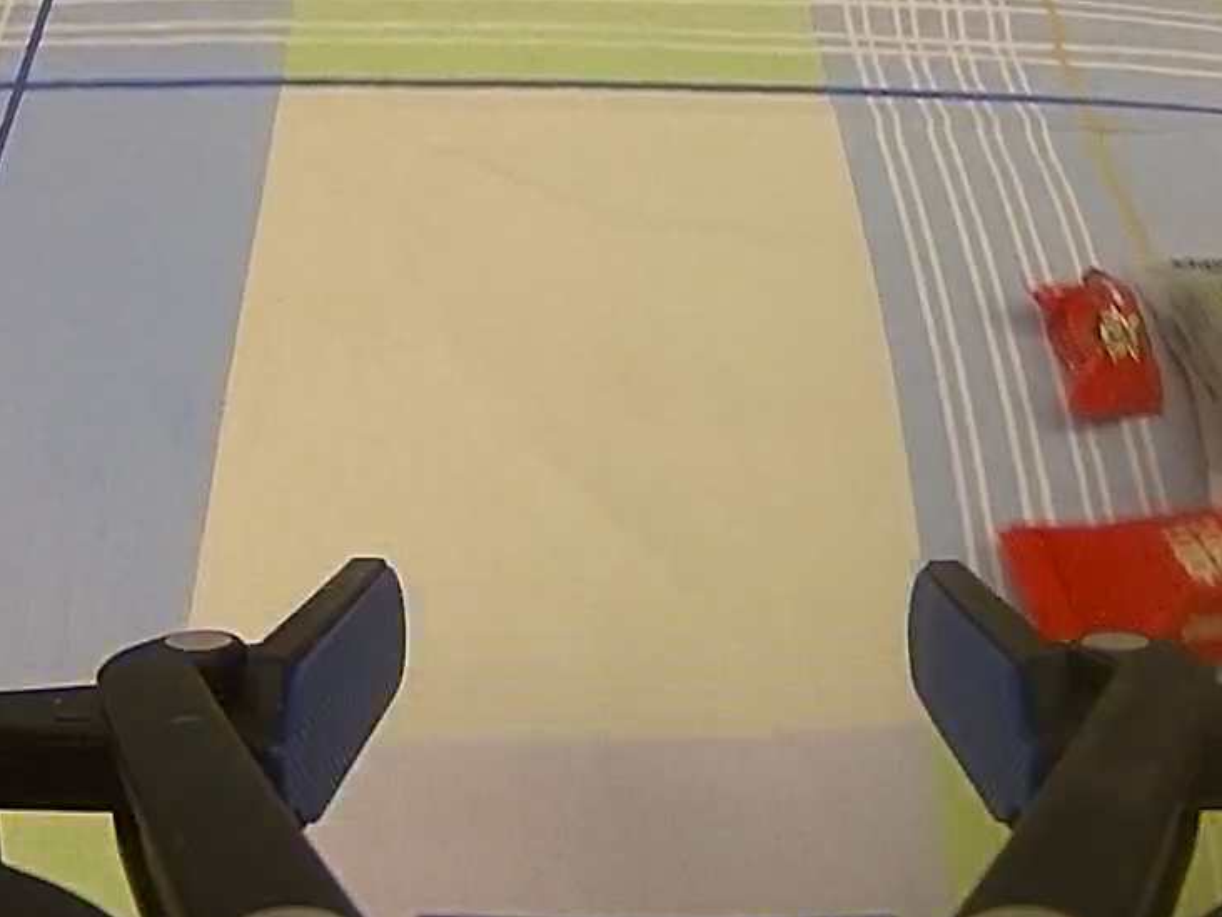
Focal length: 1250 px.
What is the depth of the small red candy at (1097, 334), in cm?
29.3
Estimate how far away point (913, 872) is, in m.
0.210
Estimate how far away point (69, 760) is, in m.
0.085
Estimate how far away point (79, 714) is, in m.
0.088
